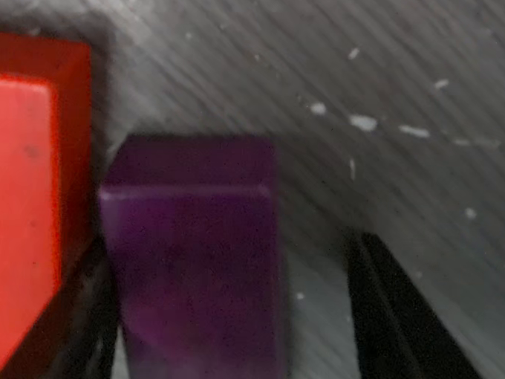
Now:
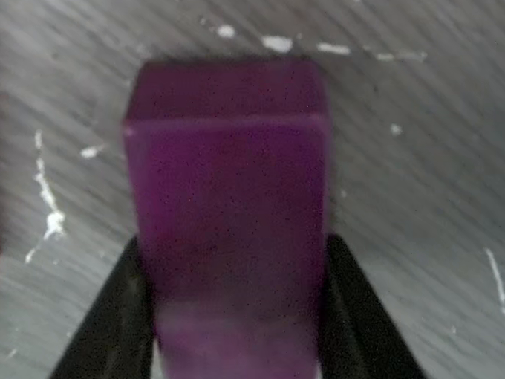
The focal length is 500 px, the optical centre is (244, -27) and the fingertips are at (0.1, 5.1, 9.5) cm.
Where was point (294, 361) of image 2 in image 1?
out of view
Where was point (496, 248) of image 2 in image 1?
out of view
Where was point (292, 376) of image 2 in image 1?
out of view
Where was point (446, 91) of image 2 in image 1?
out of view
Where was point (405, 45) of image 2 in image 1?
[480, 132]
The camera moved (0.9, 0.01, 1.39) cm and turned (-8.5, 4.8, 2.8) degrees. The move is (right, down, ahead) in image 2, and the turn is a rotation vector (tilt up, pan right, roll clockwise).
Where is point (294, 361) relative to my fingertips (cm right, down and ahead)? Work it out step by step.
Match in image 1: out of view, so can't triangulate
Estimated depth ~ 8.8 cm
Right of the camera ~ 0.9 cm
Down from the camera ~ 6.3 cm
From the fingertips = (right, down, depth) - fingertips = (0.9, 6.3, 8.8) - (0.1, 5.1, 9.5) = (0.8, 1.2, -0.7) cm
Between the fingers? yes
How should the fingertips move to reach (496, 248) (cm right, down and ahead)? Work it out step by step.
Match in image 1: out of view, so can't triangulate
Estimated depth ~ 9.4 cm
Right of the camera ~ 4.8 cm
Down from the camera ~ 4.8 cm
From the fingertips = (right, down, depth) - fingertips = (4.8, 4.8, 9.4) - (0.1, 5.1, 9.5) = (4.7, -0.3, -0.1) cm
Between the fingers? maybe
